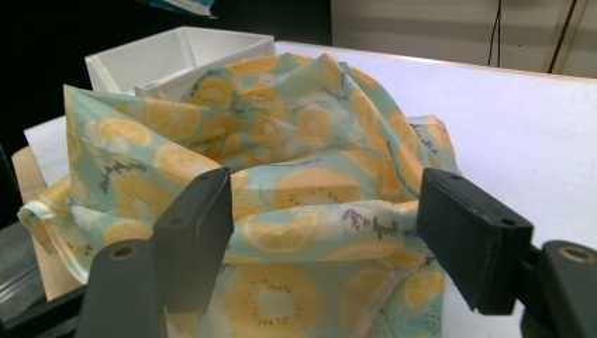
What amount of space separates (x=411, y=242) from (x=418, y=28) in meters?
1.584

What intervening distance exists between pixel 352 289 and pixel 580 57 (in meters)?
1.551

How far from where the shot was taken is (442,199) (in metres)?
0.087

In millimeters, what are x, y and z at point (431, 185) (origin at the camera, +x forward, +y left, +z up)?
(92, -40, -5)

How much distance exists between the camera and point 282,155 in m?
0.299

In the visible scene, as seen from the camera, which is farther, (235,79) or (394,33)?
(394,33)

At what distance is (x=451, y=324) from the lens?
6.89 inches

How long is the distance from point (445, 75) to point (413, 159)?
322 mm

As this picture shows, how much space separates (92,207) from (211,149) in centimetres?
11.8

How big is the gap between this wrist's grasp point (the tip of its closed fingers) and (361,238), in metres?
0.035

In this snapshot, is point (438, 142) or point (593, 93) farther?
point (593, 93)

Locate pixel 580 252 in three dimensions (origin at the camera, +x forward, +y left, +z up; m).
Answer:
(0.062, -0.058, -0.017)

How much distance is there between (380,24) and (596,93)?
54.67 inches

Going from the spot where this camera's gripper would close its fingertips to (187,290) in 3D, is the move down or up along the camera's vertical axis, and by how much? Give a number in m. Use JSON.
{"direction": "down", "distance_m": 0.021}

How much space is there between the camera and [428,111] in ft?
1.159

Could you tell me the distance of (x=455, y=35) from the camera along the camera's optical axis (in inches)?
53.93

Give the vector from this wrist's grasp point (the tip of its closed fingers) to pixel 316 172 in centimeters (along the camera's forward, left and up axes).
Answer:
(4.4, 0.0, 0.4)

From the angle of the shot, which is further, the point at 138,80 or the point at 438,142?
the point at 138,80

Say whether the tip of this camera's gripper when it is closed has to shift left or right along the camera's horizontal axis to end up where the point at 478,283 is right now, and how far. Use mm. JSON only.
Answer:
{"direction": "right", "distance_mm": 35}

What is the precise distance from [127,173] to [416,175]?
15.1 cm

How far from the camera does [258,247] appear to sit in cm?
13.1

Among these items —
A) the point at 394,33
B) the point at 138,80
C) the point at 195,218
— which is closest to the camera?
the point at 195,218

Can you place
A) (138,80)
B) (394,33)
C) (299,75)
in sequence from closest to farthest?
(299,75), (138,80), (394,33)

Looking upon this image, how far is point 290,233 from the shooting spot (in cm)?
12.9

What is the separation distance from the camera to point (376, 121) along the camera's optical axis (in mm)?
204

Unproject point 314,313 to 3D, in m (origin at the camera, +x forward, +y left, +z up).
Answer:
(0.151, -0.008, -0.072)

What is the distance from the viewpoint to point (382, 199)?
168 millimetres
